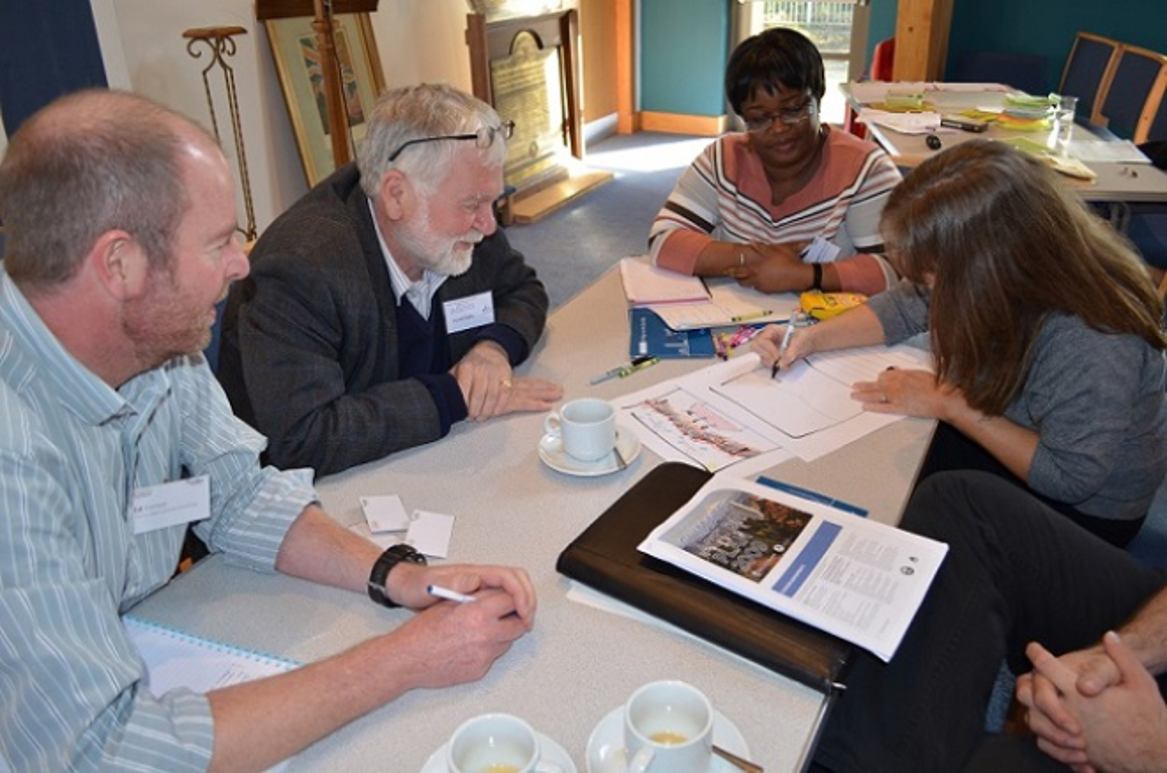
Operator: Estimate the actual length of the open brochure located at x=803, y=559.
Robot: 0.28 m
